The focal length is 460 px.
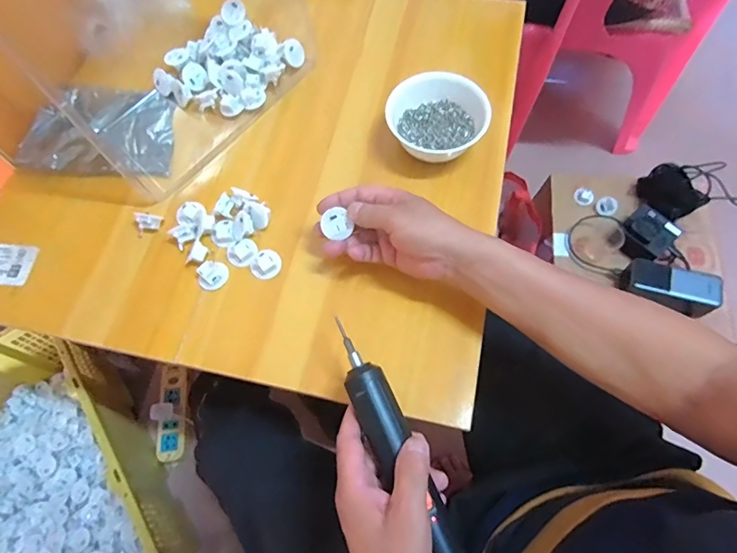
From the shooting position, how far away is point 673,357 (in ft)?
1.148

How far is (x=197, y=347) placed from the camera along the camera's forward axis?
464mm

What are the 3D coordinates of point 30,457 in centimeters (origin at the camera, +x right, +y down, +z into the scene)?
(-58.9, 31.5, 79.5)

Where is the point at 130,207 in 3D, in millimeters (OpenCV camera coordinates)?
(-282, -82, 542)

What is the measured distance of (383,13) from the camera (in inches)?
25.56

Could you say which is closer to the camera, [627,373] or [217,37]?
[627,373]

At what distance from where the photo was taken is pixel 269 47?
0.592 m

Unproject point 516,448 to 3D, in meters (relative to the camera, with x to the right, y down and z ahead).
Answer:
(0.150, 0.174, 0.463)

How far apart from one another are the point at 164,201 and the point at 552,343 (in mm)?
447

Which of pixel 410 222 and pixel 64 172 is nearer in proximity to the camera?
pixel 410 222

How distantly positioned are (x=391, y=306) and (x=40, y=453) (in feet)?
2.417

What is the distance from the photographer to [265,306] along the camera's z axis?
0.482 meters

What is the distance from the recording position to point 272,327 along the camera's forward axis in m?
0.474

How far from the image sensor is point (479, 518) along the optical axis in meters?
0.440

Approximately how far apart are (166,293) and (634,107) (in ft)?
3.390

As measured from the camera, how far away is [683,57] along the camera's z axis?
898 mm

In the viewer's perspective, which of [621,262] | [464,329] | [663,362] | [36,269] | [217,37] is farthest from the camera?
[621,262]

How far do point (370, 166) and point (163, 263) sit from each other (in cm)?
26.2

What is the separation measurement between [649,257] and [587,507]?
1.634 feet

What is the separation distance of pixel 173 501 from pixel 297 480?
47.9 cm

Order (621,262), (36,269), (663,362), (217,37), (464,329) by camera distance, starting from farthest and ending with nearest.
1. (621,262)
2. (217,37)
3. (36,269)
4. (464,329)
5. (663,362)

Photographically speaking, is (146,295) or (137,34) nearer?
(146,295)

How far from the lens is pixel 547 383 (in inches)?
18.57
